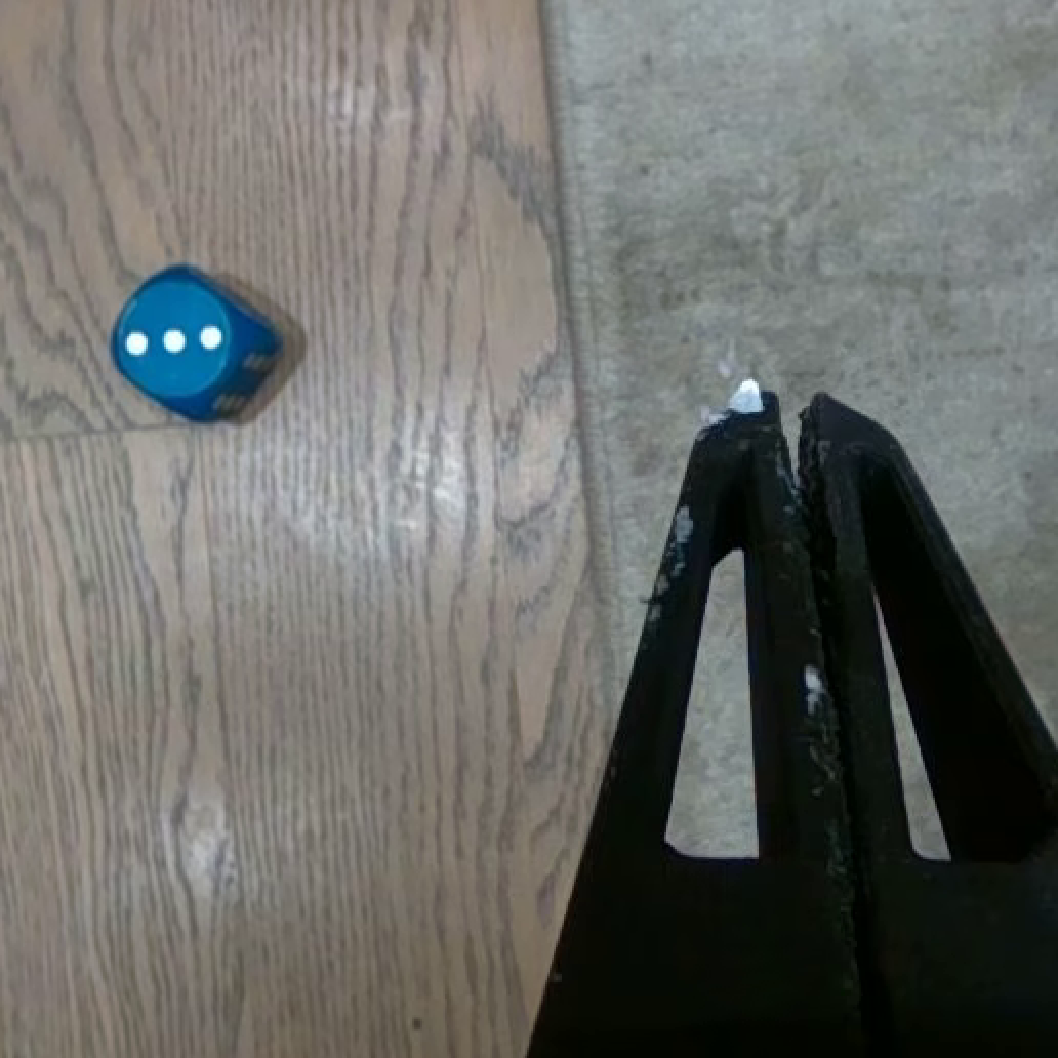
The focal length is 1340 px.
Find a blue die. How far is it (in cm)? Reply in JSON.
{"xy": [197, 351], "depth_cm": 51.6}
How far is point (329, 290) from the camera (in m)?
0.567
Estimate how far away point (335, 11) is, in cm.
56.6
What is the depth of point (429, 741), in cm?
56.9
